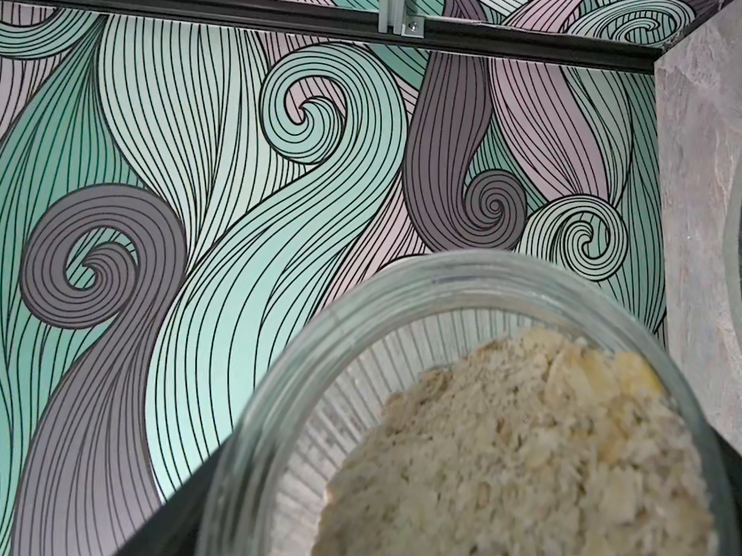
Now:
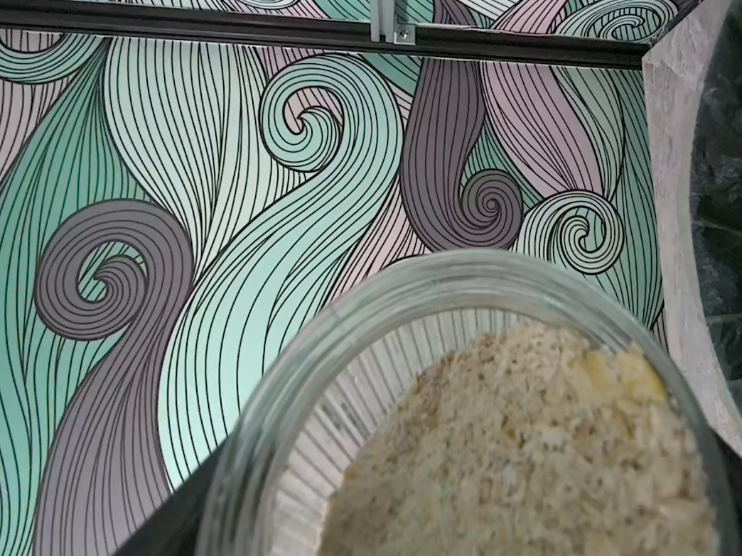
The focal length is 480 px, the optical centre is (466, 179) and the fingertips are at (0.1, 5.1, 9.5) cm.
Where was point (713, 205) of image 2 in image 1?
out of view
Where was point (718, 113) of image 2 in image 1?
out of view
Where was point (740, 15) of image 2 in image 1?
out of view
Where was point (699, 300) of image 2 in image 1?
[736, 340]
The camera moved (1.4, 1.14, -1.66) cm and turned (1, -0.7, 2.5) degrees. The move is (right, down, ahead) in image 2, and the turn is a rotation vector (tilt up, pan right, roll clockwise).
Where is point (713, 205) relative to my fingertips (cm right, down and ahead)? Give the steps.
In image 1: out of view, so can't triangulate
Estimated depth: about 18.9 cm
Right of the camera = (x - centre x) * depth / focal length = (713 - 466) * 18.9 / 480 = 9.7 cm
Down from the camera = (y - centre y) * depth / focal length = (205 - 179) * 18.9 / 480 = 1.0 cm
From the fingertips = (right, down, depth) - fingertips = (9.7, 1.0, 18.9) - (0.1, 5.1, 9.5) = (9.6, -4.1, 9.4) cm
Between the fingers? no
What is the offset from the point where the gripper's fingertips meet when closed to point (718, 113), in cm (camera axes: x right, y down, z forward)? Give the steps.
In image 1: out of view, so can't triangulate
Estimated depth: about 18.2 cm
Right of the camera: about 9.5 cm
Down from the camera: about -2.3 cm
From the fingertips = (right, down, depth) - fingertips = (9.5, -2.3, 18.2) - (0.1, 5.1, 9.5) = (9.4, -7.4, 8.7) cm
Between the fingers? no
